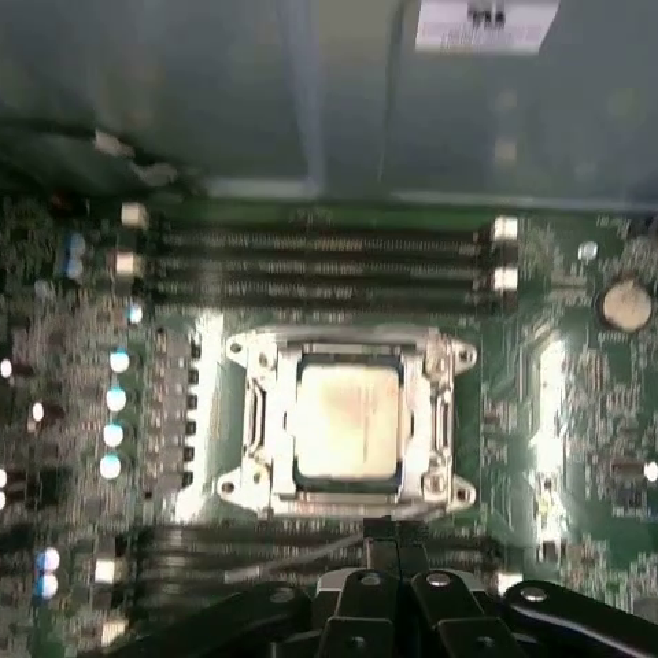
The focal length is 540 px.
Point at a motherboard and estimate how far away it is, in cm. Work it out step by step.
Location: (181, 391)
Edges: (310, 206), (310, 586)
Size in the image = 586 - 206 = 380 px
Physical size ≈ 15.6 cm
Depth = focal length × physical size / size in the image = 540 × 15.6 / 380 = 22.2 cm
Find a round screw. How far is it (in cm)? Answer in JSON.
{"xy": [535, 595], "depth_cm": 11.0}
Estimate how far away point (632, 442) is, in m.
0.224
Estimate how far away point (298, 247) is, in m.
0.230
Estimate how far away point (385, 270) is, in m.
0.229
